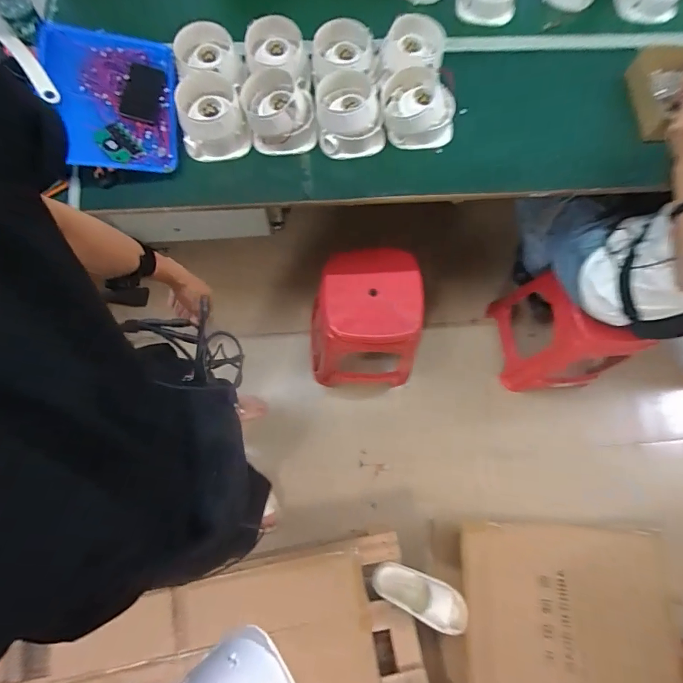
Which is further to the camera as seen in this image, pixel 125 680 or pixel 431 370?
pixel 431 370

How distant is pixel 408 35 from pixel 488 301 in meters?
0.928

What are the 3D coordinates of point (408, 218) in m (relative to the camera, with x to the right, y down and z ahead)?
(0.251, -0.458, 1.504)

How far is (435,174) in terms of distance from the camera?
913 millimetres

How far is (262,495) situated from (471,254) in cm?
110.2

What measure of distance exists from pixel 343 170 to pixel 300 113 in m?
0.140

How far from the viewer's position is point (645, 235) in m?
0.909

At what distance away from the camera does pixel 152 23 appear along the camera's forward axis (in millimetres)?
1228

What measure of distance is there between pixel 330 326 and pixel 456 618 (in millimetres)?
853

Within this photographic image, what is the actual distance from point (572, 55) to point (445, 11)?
0.333 m

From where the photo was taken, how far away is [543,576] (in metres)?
1.257

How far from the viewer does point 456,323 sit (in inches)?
60.43

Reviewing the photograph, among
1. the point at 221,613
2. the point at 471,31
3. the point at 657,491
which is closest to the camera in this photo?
the point at 471,31

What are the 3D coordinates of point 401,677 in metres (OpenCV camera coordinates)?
(0.162, 0.915, 1.098)

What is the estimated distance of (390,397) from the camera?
1415mm

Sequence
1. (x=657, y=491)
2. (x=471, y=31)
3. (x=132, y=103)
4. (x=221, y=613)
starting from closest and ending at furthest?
(x=132, y=103) → (x=471, y=31) → (x=221, y=613) → (x=657, y=491)

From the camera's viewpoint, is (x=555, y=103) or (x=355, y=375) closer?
(x=555, y=103)

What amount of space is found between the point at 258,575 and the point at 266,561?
0.040m

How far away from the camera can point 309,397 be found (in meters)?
1.439

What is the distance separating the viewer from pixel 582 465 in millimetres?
1381

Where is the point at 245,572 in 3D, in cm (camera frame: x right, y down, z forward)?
(-27.0, 65.2, 114.0)

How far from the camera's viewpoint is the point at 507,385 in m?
1.443

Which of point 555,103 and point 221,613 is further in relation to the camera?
point 221,613
